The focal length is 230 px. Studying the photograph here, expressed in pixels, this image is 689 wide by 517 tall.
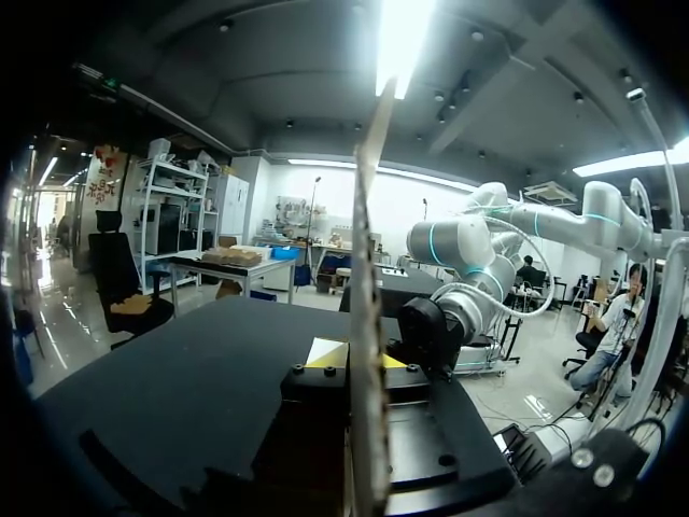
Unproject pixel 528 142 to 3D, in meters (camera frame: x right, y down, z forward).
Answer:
(3.132, -2.235, 2.723)

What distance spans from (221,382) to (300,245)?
4.21 m

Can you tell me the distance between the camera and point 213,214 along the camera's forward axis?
318.5 cm

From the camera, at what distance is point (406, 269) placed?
6.827 ft

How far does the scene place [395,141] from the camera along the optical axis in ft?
13.51

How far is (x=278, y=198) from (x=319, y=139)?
62.46 inches

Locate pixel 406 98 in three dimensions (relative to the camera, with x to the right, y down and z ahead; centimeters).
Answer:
(80.1, -260.4, 274.2)

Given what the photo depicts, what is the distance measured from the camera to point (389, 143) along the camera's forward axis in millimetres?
4126

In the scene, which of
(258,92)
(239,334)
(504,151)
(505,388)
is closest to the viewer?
(239,334)

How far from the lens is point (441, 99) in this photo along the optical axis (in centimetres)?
249.1

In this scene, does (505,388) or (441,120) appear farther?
(441,120)

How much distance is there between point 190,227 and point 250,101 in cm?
246.1

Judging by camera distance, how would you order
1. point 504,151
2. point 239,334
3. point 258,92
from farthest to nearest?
point 504,151 → point 258,92 → point 239,334

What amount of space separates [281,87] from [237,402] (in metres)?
3.98

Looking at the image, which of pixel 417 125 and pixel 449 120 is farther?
pixel 417 125

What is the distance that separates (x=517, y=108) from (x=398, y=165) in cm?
268.3

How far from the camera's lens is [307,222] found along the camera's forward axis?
15.519 ft

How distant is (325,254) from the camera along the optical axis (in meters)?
4.35

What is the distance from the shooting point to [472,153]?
403.7cm

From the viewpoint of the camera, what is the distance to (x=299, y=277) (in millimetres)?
4060

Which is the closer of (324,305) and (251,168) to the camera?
(324,305)

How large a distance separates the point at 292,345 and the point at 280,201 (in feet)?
15.64

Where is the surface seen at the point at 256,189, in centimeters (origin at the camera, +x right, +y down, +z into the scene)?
(-202.3, -159.6, 417.6)
